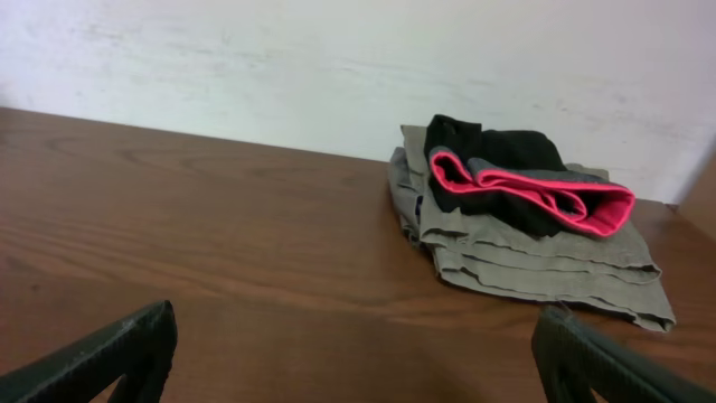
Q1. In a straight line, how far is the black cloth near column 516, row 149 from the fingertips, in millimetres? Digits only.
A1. 422

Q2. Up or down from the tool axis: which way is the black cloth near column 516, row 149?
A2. down

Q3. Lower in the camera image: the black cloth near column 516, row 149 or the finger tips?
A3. the finger tips

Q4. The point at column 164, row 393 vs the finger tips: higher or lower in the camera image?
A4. lower

